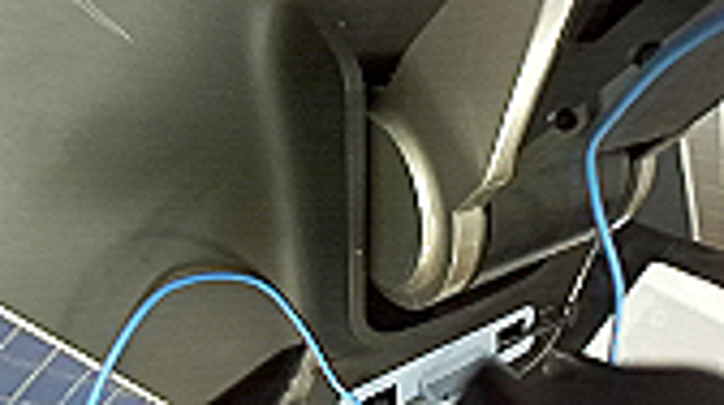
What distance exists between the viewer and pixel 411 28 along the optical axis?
27.8 centimetres

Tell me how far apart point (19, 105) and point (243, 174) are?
100 mm

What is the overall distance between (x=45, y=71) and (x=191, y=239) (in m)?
0.099

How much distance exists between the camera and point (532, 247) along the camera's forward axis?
0.211 meters

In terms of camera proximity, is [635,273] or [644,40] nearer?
[644,40]

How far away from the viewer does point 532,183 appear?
0.188 metres

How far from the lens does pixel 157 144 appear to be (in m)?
0.193

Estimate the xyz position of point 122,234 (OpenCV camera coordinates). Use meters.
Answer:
(-0.117, 0.011, 0.193)

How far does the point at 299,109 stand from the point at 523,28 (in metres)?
0.117

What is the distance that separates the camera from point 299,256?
0.791ft

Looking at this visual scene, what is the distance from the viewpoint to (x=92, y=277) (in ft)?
0.624

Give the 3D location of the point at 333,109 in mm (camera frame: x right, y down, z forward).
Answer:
(-11, -53, 198)

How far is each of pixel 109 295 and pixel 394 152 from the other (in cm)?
16.1

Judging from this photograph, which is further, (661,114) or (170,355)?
(170,355)

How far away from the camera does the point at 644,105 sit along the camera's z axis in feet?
0.518

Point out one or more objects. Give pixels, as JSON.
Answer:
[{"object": "thin blue cable", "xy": [601, 213]}]

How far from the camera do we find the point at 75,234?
7.20 inches
